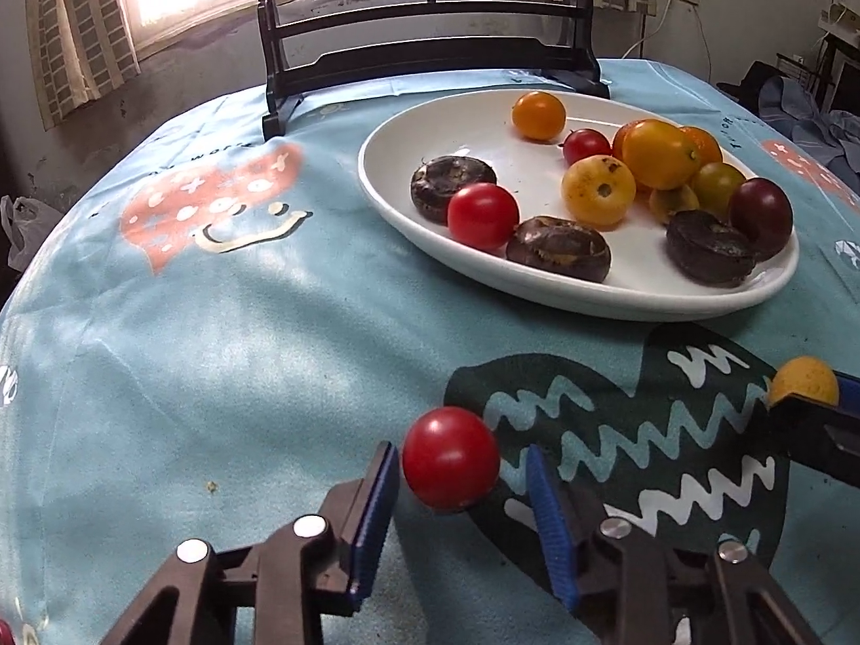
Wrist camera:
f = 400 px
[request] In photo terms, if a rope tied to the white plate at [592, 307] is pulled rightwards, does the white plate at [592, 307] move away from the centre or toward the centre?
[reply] Away from the centre.
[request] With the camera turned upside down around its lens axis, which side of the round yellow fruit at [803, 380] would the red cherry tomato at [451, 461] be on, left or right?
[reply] Right.
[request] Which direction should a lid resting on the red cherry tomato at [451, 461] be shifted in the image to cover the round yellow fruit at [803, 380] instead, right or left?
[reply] Right.
